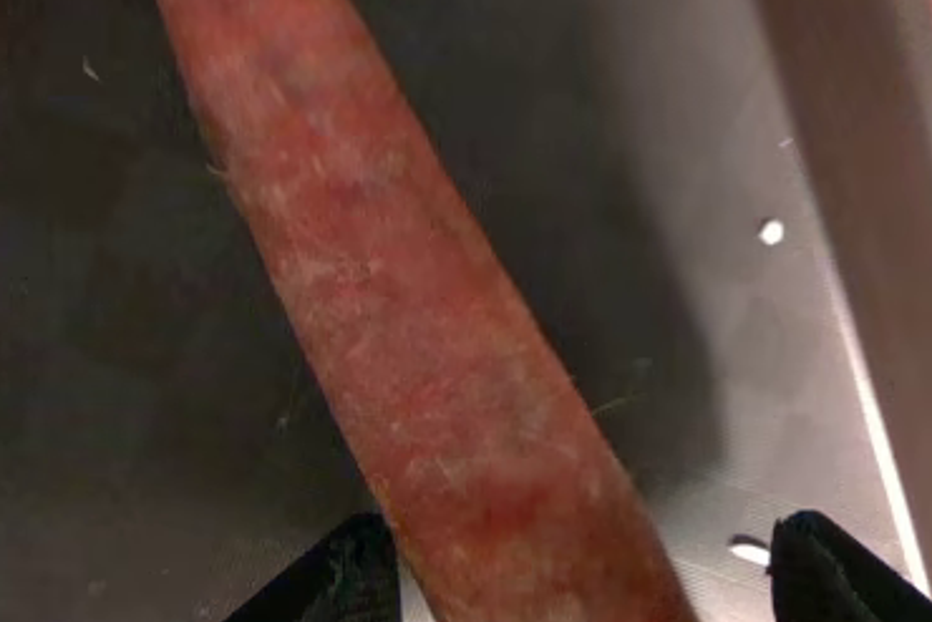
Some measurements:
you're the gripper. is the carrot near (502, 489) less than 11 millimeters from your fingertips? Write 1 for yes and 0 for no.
0
